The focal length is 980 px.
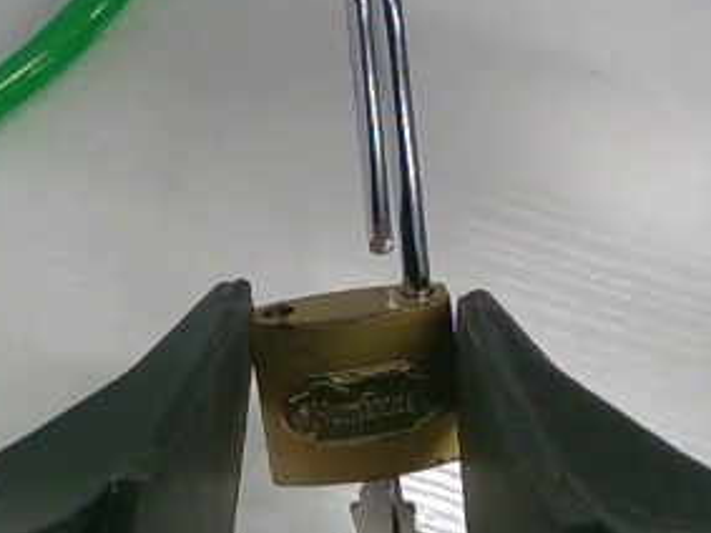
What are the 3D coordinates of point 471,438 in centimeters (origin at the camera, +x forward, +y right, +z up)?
(12.7, 1.5, -2.2)

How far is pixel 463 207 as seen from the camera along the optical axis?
0.26 meters

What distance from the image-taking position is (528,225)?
10.34 inches

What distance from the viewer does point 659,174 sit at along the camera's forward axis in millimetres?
270

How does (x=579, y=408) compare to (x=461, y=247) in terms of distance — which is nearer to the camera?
(x=579, y=408)

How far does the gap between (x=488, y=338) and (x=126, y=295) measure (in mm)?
146

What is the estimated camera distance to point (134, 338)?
245 millimetres

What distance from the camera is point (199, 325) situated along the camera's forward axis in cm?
12.5

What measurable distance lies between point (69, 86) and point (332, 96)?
7.1 cm

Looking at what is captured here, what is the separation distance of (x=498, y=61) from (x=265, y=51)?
0.217 feet

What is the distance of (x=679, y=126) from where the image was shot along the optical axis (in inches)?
10.82

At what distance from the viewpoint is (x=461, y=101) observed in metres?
0.27

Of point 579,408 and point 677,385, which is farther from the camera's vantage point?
point 677,385

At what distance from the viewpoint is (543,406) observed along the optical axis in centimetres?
9.8

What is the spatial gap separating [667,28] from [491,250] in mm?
90

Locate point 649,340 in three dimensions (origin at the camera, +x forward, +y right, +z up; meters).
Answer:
(0.258, 0.078, -0.019)

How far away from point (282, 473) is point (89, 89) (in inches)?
5.92

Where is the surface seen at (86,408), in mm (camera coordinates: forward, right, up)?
(98, -26, -14)

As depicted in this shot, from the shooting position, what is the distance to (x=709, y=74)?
0.28 m

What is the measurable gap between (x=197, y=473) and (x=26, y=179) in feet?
0.56
